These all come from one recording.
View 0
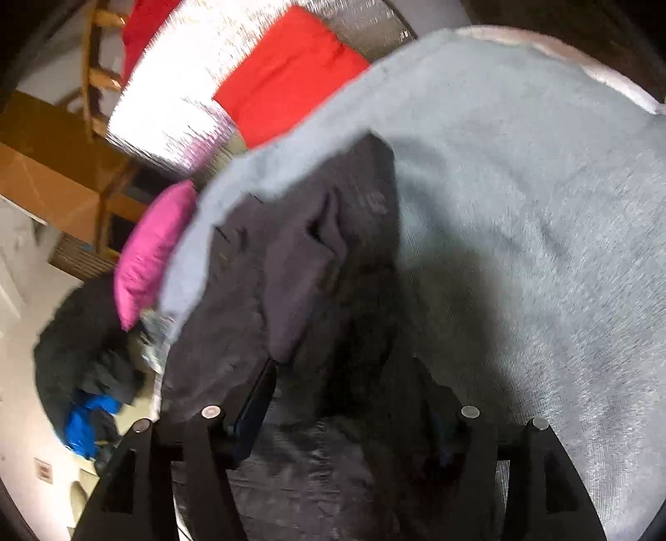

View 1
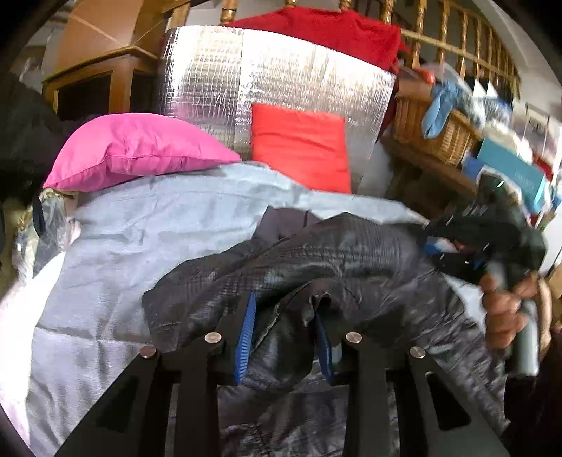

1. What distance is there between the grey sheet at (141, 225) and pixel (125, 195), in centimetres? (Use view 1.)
~7.5 centimeters
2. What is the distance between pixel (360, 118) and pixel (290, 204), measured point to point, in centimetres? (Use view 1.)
It's about 65.7 centimeters.
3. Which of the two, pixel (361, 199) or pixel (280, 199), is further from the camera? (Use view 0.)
Farther: pixel (280, 199)
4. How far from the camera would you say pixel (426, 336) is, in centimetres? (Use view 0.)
Its depth is about 13.8 centimeters.
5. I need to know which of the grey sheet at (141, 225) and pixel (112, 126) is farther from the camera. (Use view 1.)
The farther one is the grey sheet at (141, 225).
